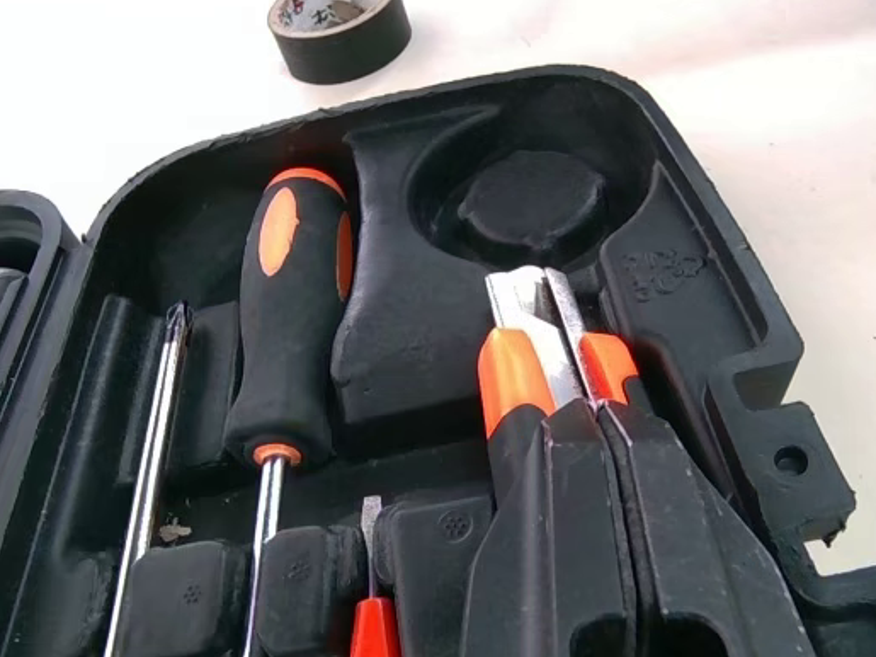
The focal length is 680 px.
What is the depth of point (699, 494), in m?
0.072
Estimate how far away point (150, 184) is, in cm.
16.9
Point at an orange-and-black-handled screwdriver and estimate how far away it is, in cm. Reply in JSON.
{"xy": [296, 264], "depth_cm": 14.8}
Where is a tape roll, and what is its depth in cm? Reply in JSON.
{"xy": [339, 29], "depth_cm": 23.7}
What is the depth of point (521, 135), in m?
0.173
